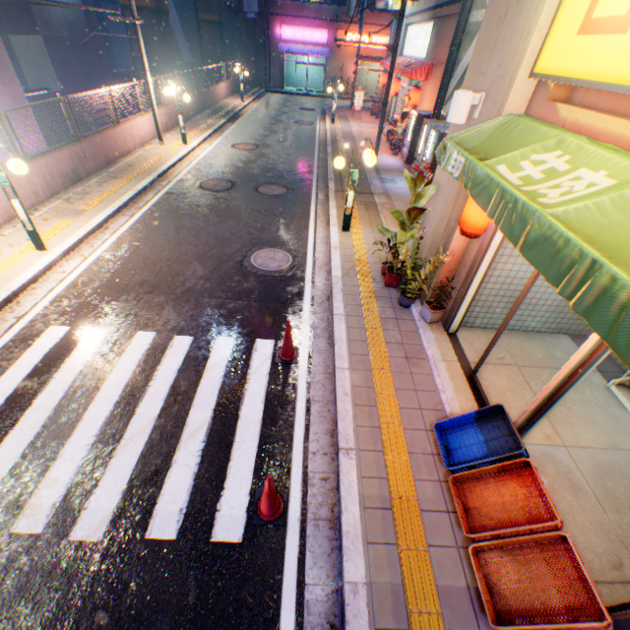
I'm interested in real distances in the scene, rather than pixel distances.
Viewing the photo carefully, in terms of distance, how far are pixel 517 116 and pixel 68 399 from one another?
292 inches

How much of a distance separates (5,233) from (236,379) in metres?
7.34

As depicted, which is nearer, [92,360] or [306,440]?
[306,440]

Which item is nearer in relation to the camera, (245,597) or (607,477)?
(245,597)

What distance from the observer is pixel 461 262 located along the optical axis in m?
5.70

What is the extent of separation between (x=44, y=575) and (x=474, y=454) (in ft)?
16.2

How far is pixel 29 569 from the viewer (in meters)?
3.21

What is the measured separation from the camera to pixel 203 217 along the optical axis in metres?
9.63

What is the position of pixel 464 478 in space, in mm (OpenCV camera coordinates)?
(1842, 2024, 3891)

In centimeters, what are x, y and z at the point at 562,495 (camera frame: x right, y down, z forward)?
(313, 228, 398)

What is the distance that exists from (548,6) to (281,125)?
20015mm

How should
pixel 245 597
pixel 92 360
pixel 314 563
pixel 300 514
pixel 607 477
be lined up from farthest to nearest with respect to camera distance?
pixel 92 360 > pixel 607 477 > pixel 300 514 > pixel 314 563 > pixel 245 597

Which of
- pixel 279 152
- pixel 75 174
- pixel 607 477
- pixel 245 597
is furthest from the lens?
pixel 279 152

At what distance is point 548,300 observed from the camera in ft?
19.2

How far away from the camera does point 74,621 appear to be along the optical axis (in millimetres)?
2963

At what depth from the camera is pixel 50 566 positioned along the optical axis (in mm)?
3246

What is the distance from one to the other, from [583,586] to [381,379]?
301 cm

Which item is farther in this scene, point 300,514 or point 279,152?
point 279,152

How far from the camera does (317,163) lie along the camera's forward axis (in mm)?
14820

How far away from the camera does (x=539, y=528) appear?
3174mm

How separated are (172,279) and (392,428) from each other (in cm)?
562

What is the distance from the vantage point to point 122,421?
4.48 m

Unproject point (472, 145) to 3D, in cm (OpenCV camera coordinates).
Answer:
(208, -223, 414)
